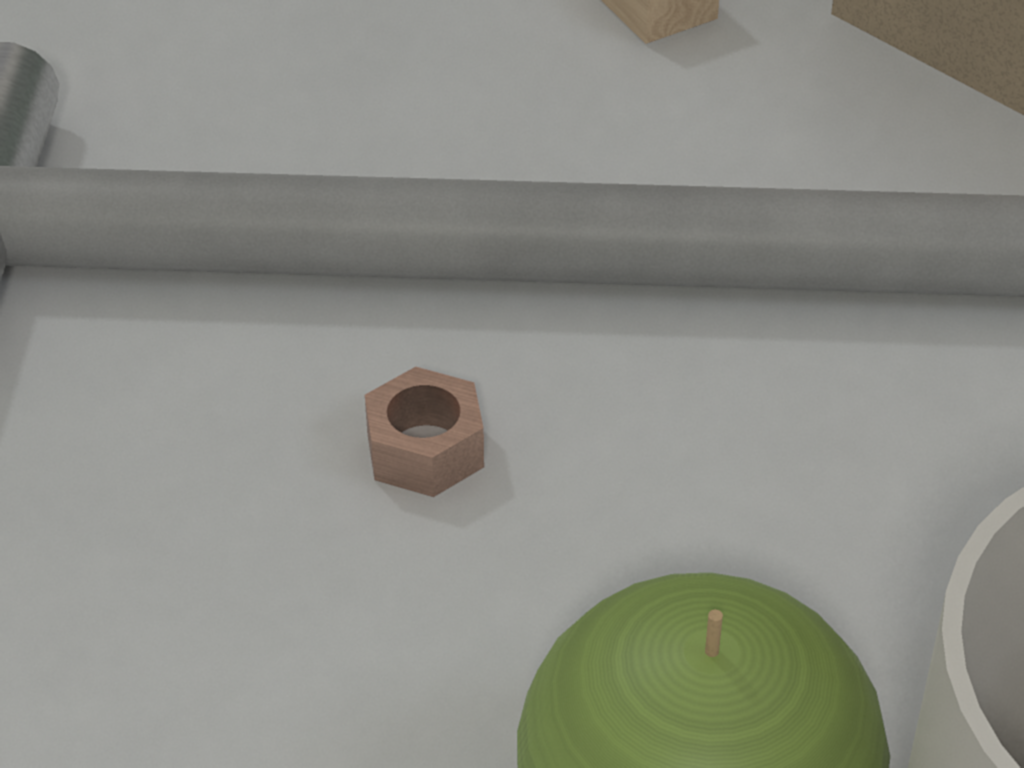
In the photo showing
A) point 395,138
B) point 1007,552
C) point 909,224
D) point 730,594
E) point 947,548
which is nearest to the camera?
point 1007,552

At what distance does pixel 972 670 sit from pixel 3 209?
27.2 centimetres

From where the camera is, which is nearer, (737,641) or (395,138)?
(737,641)

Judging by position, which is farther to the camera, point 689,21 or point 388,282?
point 689,21

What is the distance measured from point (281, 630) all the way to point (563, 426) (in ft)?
0.286

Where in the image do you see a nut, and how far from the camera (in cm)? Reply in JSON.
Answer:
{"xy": [424, 408], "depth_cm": 51.1}

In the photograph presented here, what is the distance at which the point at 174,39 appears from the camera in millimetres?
624

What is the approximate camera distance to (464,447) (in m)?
0.496

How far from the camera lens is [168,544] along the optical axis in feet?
1.606

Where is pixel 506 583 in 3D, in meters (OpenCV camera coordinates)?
(-0.001, 0.044, 0.481)

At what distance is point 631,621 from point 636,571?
0.289 feet

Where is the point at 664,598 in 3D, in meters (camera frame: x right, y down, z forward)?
(0.028, 0.039, 0.399)

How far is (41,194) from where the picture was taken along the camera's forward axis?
53.8cm

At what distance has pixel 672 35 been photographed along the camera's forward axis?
625 millimetres

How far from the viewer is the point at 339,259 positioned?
1.763 ft

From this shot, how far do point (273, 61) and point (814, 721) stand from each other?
0.303 m

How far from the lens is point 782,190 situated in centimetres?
53.9

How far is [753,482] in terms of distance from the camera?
0.502 m
